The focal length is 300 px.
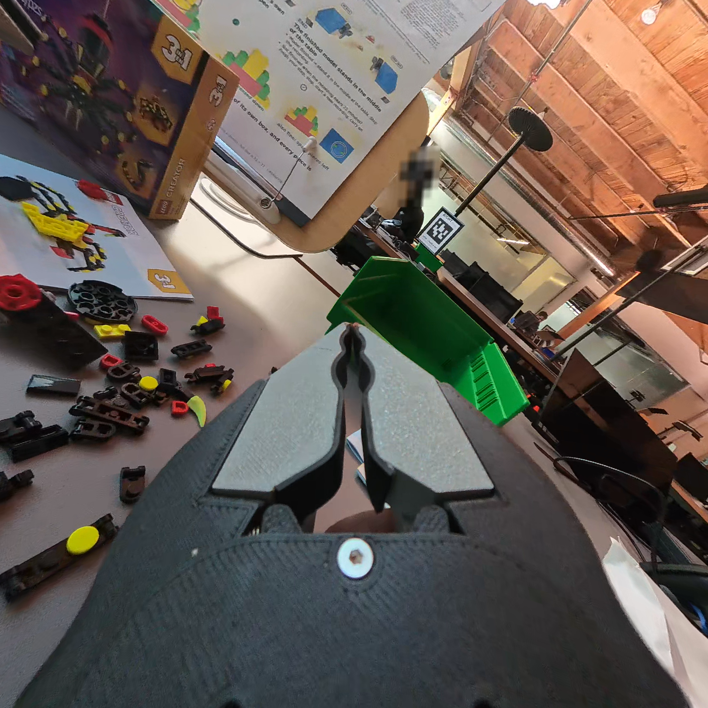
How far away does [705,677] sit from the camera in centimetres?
16.9

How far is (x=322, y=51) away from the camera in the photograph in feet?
1.04

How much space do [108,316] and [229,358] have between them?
0.238 feet

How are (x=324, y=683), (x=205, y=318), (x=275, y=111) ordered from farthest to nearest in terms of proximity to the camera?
1. (x=275, y=111)
2. (x=205, y=318)
3. (x=324, y=683)

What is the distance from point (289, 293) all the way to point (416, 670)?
0.35m

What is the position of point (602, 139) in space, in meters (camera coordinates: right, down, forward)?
(3.480, -3.000, 4.156)

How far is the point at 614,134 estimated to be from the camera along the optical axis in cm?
410.2

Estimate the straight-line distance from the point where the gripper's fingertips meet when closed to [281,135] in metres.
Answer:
0.28

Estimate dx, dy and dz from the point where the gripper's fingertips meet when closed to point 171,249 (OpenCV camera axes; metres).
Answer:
(-0.163, -0.079, 0.112)

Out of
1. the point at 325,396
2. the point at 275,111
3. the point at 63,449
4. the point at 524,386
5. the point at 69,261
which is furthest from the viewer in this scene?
the point at 524,386

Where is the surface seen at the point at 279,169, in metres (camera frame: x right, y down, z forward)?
(-0.079, -0.197, 0.317)

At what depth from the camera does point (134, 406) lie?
14.8cm

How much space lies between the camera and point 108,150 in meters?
0.25

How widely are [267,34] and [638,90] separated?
4.71m

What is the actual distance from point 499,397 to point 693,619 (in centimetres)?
35.4

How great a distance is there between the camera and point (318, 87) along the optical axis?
319 mm

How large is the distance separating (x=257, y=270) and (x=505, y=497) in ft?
1.14

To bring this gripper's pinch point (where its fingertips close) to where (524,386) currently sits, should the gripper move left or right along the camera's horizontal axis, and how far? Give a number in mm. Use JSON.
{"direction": "right", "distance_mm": 1043}

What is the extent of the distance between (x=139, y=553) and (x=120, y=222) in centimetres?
27.8

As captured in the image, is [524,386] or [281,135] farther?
[524,386]

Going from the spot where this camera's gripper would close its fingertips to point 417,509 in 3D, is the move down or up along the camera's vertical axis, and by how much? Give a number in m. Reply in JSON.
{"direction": "down", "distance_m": 0.049}

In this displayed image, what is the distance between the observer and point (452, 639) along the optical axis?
0.136 feet

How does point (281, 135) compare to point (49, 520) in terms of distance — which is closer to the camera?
point (49, 520)

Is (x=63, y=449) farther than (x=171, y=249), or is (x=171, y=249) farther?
(x=171, y=249)

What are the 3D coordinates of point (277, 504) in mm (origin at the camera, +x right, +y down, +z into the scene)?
(-16, 31, 62)

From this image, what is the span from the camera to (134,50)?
0.724 feet

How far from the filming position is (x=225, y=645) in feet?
0.13
